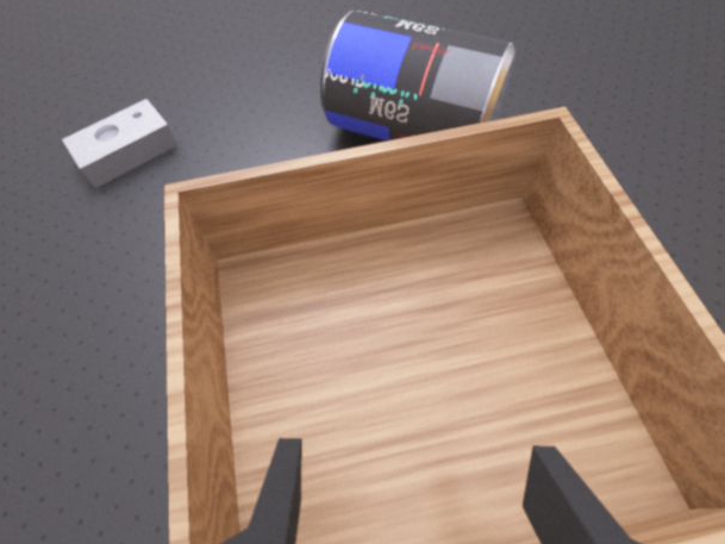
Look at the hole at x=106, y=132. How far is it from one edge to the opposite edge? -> ~1.8 cm
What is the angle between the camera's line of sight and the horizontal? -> ~60 degrees
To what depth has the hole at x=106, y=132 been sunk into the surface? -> ~0.5 cm
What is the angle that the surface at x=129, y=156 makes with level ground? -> ~90 degrees
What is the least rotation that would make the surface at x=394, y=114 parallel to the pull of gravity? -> ~10 degrees
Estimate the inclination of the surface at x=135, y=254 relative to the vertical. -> ~90 degrees
